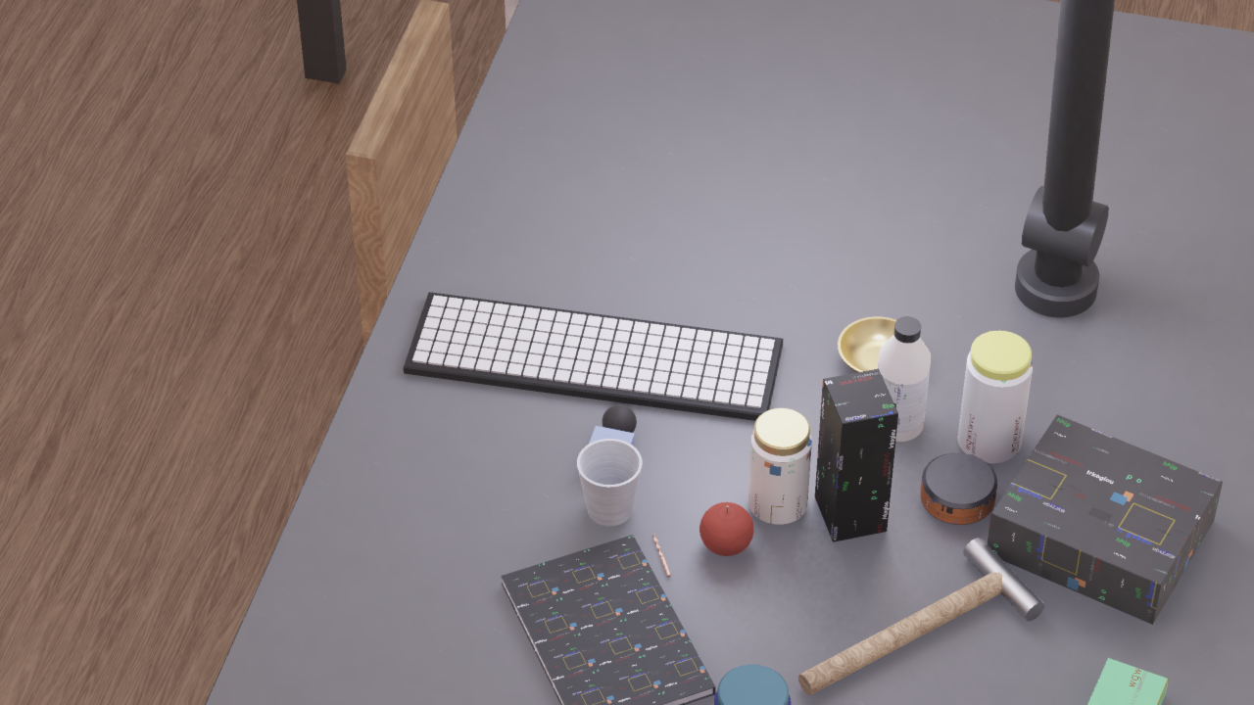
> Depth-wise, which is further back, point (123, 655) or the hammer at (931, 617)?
point (123, 655)
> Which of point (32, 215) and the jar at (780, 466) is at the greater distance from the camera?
point (32, 215)
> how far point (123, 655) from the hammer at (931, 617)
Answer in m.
about 1.45 m
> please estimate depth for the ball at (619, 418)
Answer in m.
about 3.25 m
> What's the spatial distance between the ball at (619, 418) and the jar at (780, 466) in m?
about 0.23 m
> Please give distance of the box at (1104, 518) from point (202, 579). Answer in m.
about 1.57 m
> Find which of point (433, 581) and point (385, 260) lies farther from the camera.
point (385, 260)
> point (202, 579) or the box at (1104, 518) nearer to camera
the box at (1104, 518)
